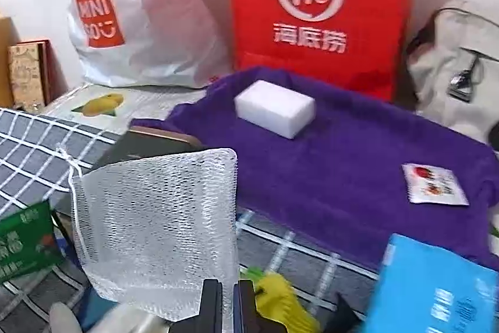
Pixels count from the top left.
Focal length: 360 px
quick depth q: does the white block @ (276, 108) need to go farther from the cam or closer to the cam to get to the green packet @ (20, 245)?
closer

What is the camera-frame offset (left/right, up/down, forward/back) of the purple towel @ (334, 184) relative to the green packet @ (20, 245)? Use cm. Roughly is fine.
right: 26 centimetres, up: 5 centimetres and forward: 10 centimetres

which direction does the green packet @ (20, 245) need to be dragged to reach the white block @ (276, 108), right or left?
right

Relative to the photo, should the green packet @ (20, 245) be pushed down or up so it arrives at the white block @ (276, 108)?
up

